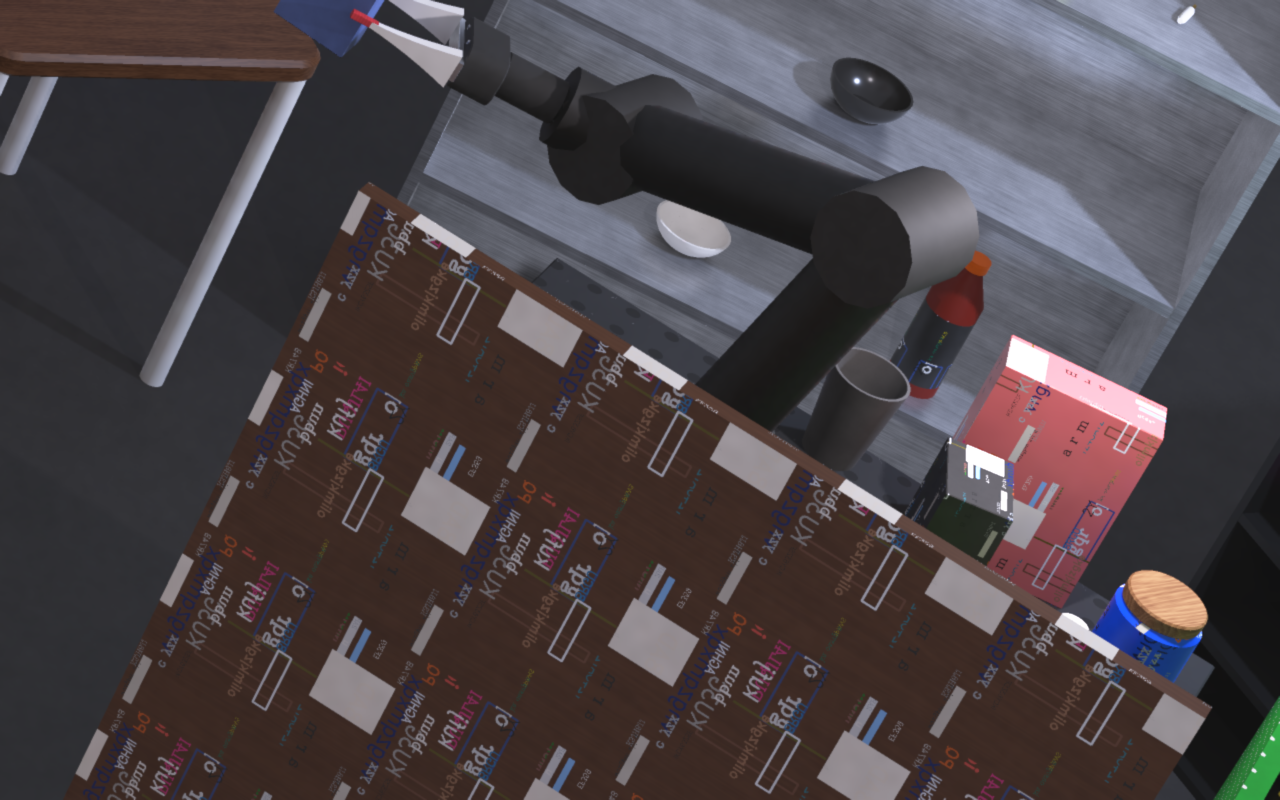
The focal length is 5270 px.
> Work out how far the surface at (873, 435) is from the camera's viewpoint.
about 4.95 meters
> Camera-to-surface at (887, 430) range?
about 6.32 meters
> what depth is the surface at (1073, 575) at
about 4.92 meters
